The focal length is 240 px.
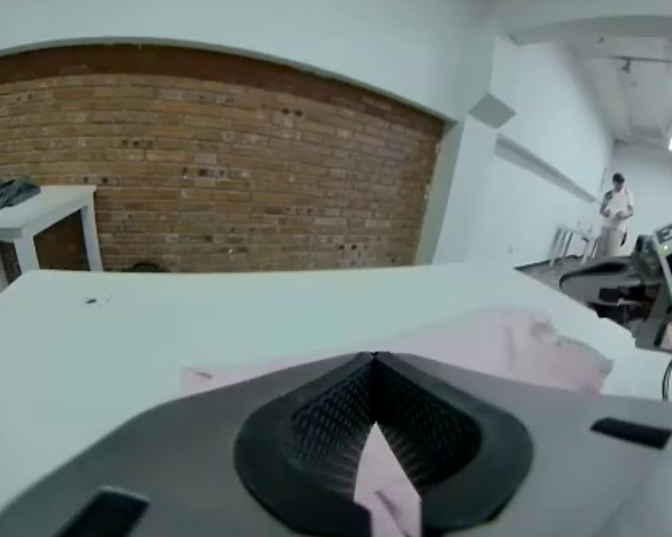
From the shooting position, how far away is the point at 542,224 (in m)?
2.854

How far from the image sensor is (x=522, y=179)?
2.238 meters

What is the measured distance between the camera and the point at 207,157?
1107 millimetres

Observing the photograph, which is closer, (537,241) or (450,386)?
(450,386)

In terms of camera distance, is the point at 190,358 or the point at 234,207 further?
the point at 234,207

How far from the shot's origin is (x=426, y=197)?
5.749 ft

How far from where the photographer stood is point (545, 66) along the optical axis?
1.566 m

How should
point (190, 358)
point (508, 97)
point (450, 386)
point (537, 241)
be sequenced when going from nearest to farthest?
point (450, 386)
point (190, 358)
point (508, 97)
point (537, 241)

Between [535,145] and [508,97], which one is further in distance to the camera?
[535,145]

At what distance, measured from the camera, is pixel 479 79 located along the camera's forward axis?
1.160 meters

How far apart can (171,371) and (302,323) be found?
19.1cm

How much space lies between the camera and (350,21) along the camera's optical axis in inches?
34.92

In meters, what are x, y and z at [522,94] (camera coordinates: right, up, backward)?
(1.860, 1.738, -1.632)

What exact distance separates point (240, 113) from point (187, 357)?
3.973 feet

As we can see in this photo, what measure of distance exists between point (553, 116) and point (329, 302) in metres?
3.606

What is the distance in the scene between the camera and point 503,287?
554 mm

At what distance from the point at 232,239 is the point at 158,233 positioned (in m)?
0.409

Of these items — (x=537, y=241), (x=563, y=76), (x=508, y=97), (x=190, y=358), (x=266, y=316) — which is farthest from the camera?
(x=537, y=241)

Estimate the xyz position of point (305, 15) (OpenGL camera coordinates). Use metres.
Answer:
(-0.197, 1.206, -0.815)

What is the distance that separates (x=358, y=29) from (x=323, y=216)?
1.109 metres

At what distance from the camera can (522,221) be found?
2570 mm

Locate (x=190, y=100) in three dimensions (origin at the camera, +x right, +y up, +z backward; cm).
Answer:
(-73.3, 77.9, -94.4)

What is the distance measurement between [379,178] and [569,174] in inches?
139.44
